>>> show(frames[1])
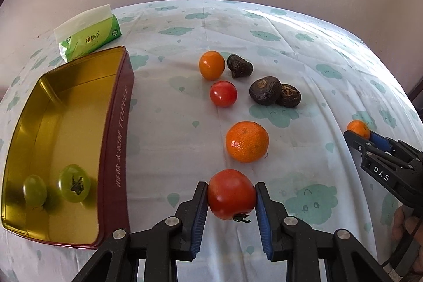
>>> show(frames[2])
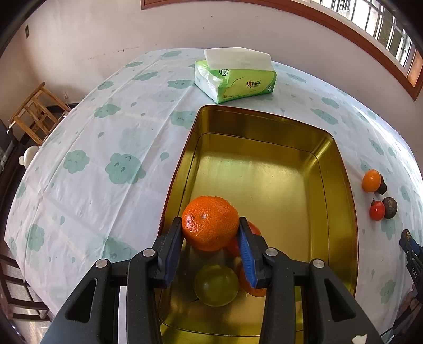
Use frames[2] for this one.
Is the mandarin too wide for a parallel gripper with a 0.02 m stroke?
Yes.
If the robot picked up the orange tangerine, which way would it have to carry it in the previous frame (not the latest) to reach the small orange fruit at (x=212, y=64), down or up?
Up.
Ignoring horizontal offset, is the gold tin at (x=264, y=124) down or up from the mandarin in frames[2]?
Up.
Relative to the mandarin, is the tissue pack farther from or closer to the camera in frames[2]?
Farther.
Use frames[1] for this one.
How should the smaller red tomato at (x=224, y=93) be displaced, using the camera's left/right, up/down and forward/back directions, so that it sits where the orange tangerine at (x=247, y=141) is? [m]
0.022 m right, then 0.053 m down, then 0.036 m back.
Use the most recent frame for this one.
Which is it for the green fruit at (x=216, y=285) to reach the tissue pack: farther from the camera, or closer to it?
Farther.
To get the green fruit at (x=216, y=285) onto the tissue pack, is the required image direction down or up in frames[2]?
Up.
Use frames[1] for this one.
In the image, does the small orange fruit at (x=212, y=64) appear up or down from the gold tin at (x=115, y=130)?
Up.
